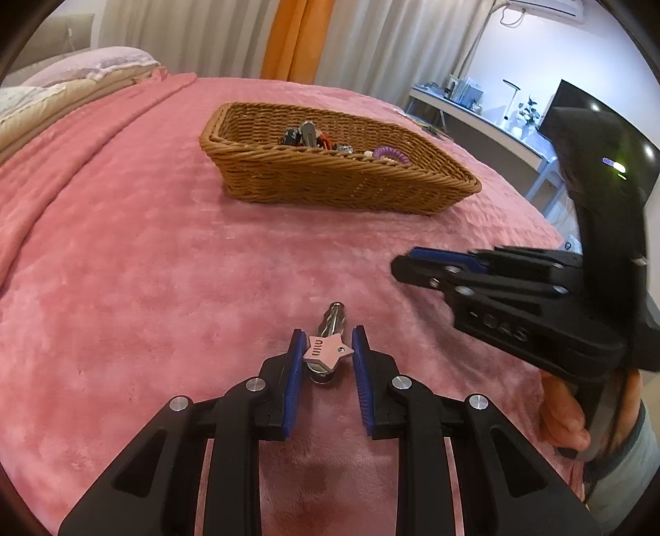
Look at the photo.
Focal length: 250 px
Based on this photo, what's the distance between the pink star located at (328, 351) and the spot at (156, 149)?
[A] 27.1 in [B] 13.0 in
B
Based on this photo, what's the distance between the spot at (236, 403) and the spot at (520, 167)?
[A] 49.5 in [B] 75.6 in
B
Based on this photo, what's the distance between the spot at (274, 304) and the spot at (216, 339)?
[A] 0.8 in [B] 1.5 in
B
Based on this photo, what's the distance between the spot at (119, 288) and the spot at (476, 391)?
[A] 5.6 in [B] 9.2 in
B
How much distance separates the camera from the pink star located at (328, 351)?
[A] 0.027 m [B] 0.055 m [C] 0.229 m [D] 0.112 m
D
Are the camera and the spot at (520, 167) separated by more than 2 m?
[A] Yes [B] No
B
